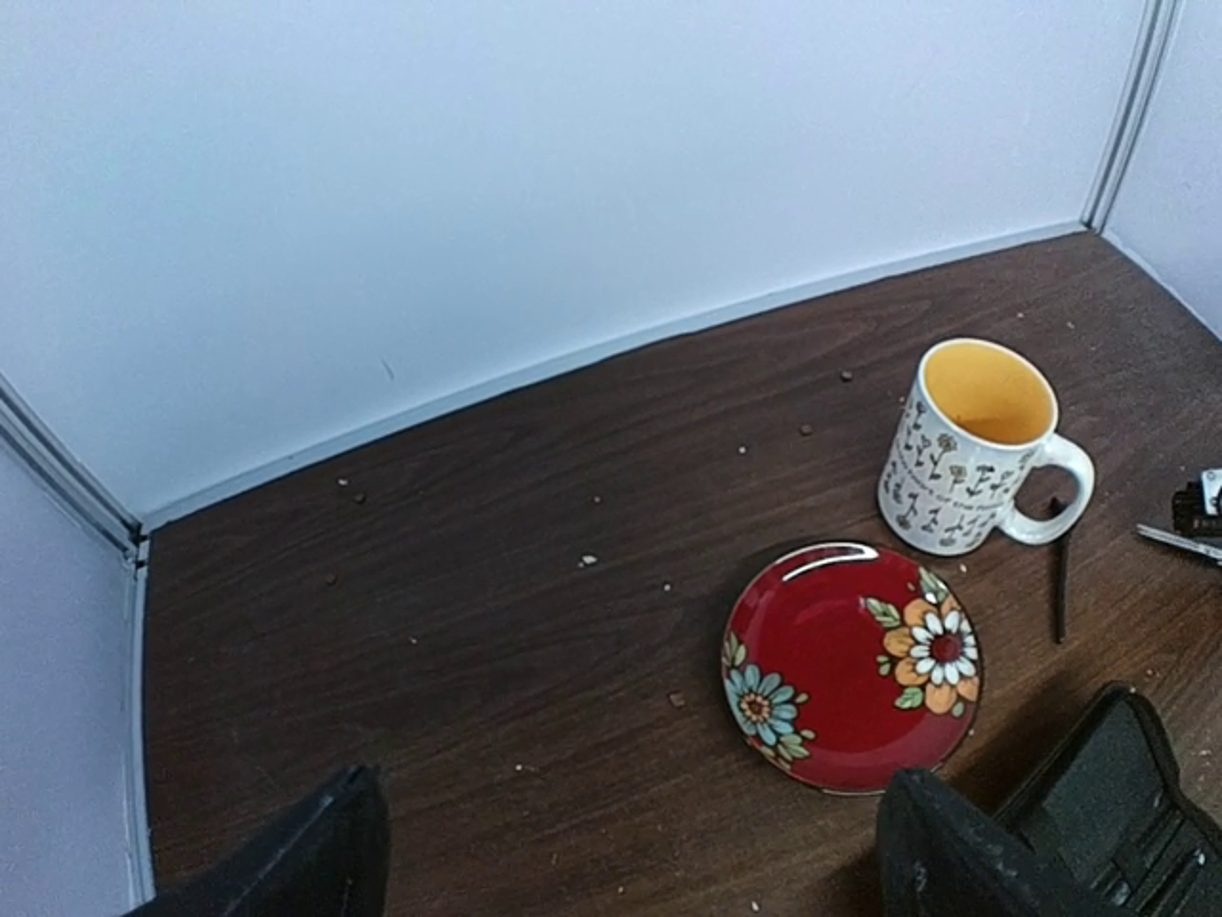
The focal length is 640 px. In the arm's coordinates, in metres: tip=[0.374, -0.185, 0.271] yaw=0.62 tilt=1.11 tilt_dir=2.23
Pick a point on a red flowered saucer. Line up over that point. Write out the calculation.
Red flowered saucer: at (850, 650)
Where the gripper would land: (674, 887)
Offset right in the picture ≈ 0.109 m
Offset up in the picture ≈ 0.130 m
Picture right, in the arm's axes = (cos(yaw), sin(yaw)) = (cos(0.62), sin(0.62)) = (0.814, 0.581)
Picture up, in the arm's axes = (-sin(yaw), cos(yaw)) = (-0.581, 0.814)
Move = offset right × picture right + offset up × picture up = 0.109 × (0.814, 0.581) + 0.130 × (-0.581, 0.814) = (0.013, 0.169) m
Target = tip + move = (0.374, -0.185) + (0.013, 0.169) = (0.387, -0.016) m
Length of the move = √(0.013² + 0.169²) = 0.169 m
Lined up before moving (within 0.02 m)? 0.169 ≥ 0.02, so no
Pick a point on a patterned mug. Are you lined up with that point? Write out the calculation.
Patterned mug: at (1007, 409)
Where the gripper would land: (674, 887)
Offset right in the picture ≈ 0.220 m
Offset up in the picture ≈ 0.238 m
Picture right, in the arm's axes = (cos(yaw), sin(yaw)) = (cos(0.62), sin(0.62)) = (0.814, 0.581)
Picture up, in the arm's axes = (-sin(yaw), cos(yaw)) = (-0.581, 0.814)
Move = offset right × picture right + offset up × picture up = 0.220 × (0.814, 0.581) + 0.238 × (-0.581, 0.814) = (0.041, 0.322) m
Target = tip + move = (0.374, -0.185) + (0.041, 0.322) = (0.415, 0.137) m
Length of the move = √(0.041² + 0.322²) = 0.325 m
Lined up (within 0.02 m)? 0.325 ≥ 0.02, so no
